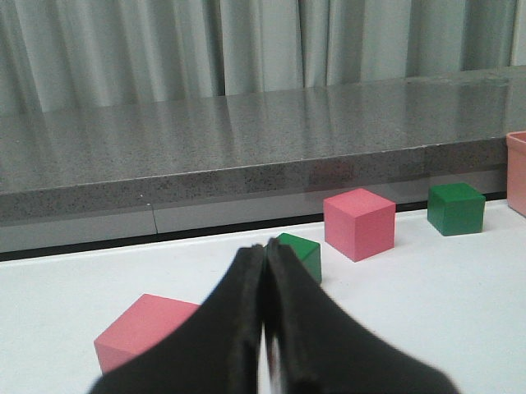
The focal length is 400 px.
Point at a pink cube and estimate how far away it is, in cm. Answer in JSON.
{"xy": [358, 215], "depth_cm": 45.4}
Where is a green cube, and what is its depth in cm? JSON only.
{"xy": [455, 205], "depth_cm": 49.0}
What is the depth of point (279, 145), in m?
0.606
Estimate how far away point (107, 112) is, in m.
1.048
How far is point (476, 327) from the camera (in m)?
0.363
